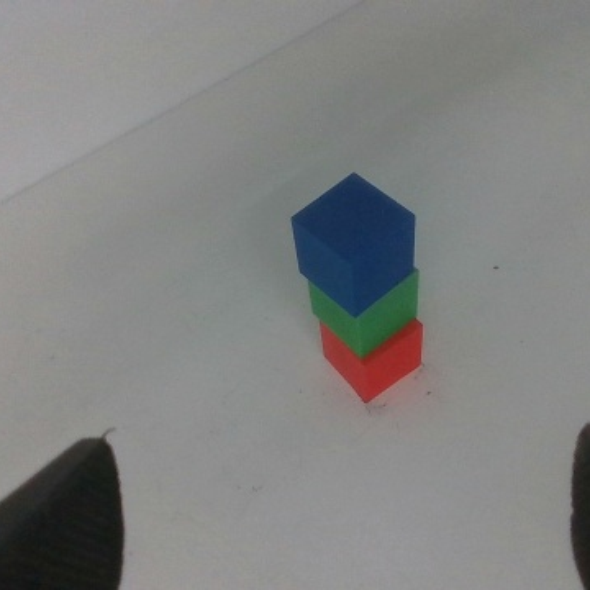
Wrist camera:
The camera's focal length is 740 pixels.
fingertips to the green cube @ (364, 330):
0.330 m
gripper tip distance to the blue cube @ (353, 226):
0.294 m
